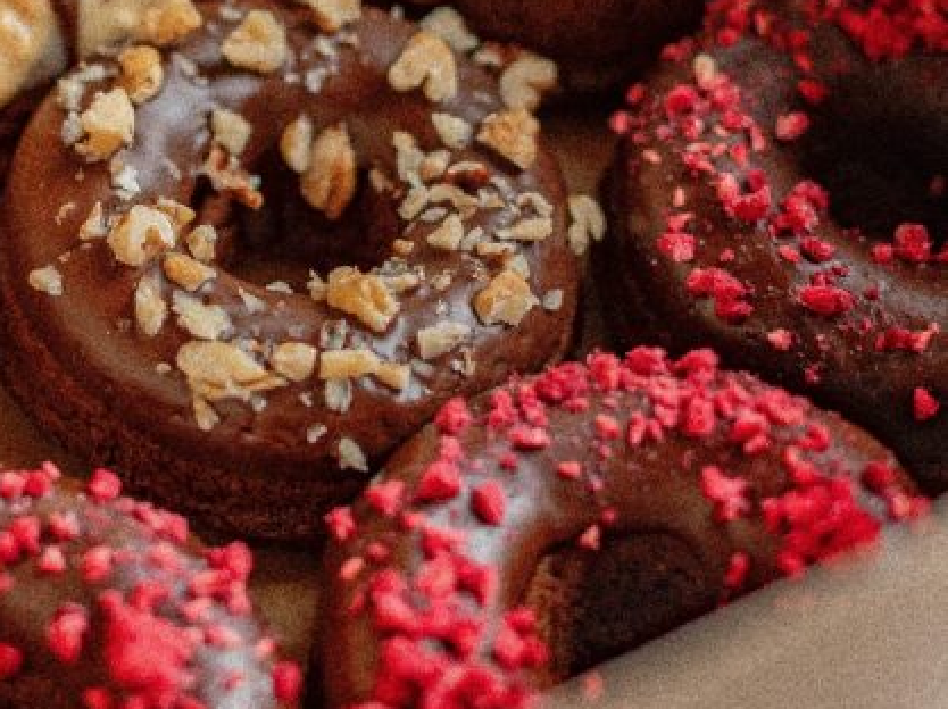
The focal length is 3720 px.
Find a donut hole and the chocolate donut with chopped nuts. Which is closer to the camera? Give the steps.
Donut hole: at (619, 596), depth ≈ 46.4 cm
Chocolate donut with chopped nuts: at (276, 248), depth ≈ 53.3 cm
Compare the depths: 46.4 < 53.3
Answer: donut hole
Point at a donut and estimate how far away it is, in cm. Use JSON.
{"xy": [574, 537], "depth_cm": 46.3}
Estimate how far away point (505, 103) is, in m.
0.520
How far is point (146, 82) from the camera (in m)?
0.512
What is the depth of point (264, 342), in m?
0.484
